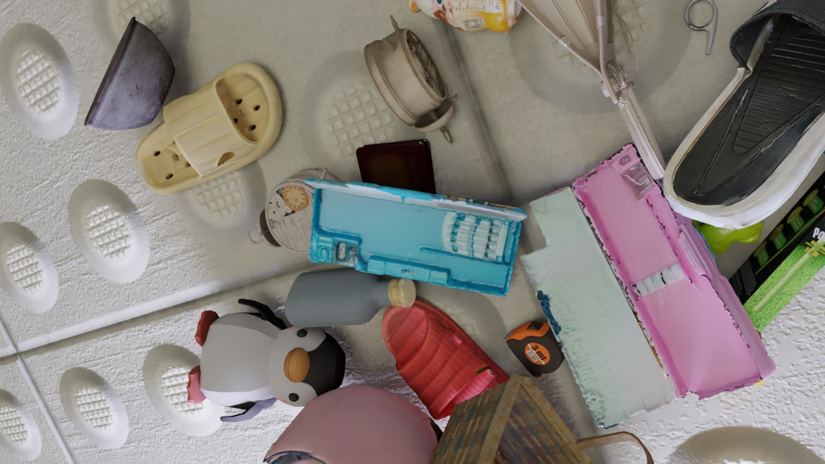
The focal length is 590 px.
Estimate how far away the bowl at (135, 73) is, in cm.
73.5
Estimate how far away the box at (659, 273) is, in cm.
55.2
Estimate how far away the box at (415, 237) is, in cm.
62.5
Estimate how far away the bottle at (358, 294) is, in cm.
72.0
